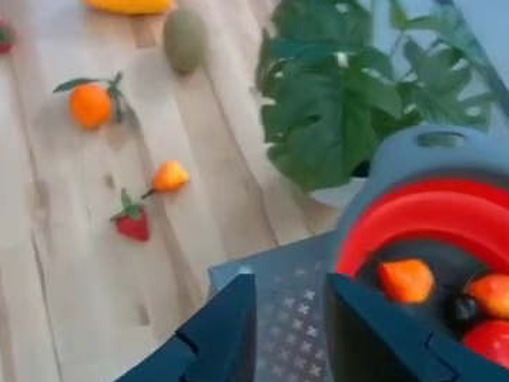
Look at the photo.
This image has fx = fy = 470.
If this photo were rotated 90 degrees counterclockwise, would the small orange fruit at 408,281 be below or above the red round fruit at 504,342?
below
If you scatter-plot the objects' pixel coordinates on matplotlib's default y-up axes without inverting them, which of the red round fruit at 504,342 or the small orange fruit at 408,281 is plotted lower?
the small orange fruit
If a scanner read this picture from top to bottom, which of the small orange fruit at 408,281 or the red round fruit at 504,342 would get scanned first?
the small orange fruit
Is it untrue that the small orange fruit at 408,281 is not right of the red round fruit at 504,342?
no
